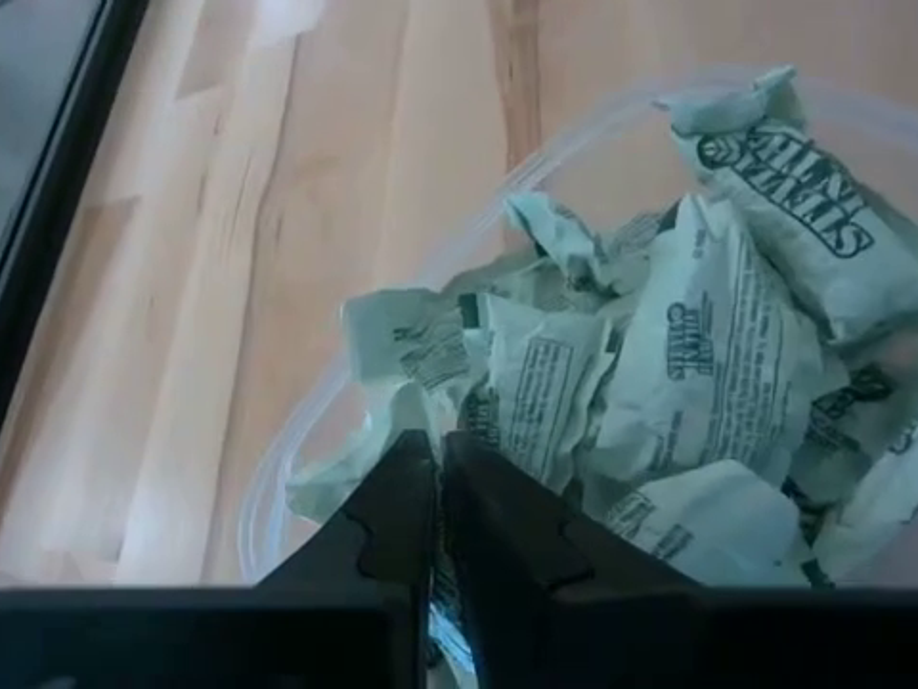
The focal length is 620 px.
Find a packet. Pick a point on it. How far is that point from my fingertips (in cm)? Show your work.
Where the fingertips would meet: pixel (439, 459), depth ≈ 11.0 cm
Packet: pixel (723, 370), depth ≈ 9.9 cm
Forward = object depth − fingertip depth = 9.9 − 11.0 = -1.1 cm
Right of the fingertips ≈ 4.5 cm
Down from the fingertips ≈ -1.6 cm
Distance = √(forward² + right² + down²) = √((-1.1)² + 4.5² + (-1.6)²) = 4.9 cm
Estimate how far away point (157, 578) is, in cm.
19.7
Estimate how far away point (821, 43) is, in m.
0.160
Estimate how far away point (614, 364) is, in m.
0.106
